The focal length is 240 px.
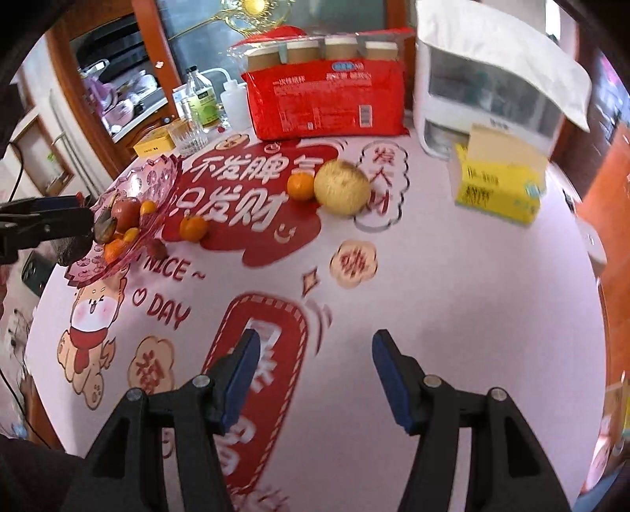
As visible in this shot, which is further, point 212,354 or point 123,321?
point 123,321

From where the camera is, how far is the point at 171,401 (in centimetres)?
6.5

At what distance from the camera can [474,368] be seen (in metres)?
0.18

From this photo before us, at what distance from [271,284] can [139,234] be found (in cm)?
17.6

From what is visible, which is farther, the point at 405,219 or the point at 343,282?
the point at 405,219

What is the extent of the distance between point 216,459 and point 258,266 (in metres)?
0.23

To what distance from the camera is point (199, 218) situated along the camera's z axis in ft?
0.94

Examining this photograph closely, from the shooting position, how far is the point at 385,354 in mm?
97

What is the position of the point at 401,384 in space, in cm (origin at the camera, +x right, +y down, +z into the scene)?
(3.1, 4.0, 7.6)

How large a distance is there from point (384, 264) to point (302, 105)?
1.027 feet

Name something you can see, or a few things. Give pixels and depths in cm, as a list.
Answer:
- pear (341, 188): 24.9 cm
- small red fruit (157, 247): 28.2 cm

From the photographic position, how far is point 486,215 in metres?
0.27

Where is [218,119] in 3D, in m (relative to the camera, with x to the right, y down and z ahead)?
(-0.258, -0.405, 0.509)

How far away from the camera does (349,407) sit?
18.1 cm

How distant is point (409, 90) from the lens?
367 mm

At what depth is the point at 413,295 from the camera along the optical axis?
22.7 centimetres

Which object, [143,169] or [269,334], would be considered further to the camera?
[143,169]

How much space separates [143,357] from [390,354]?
278mm
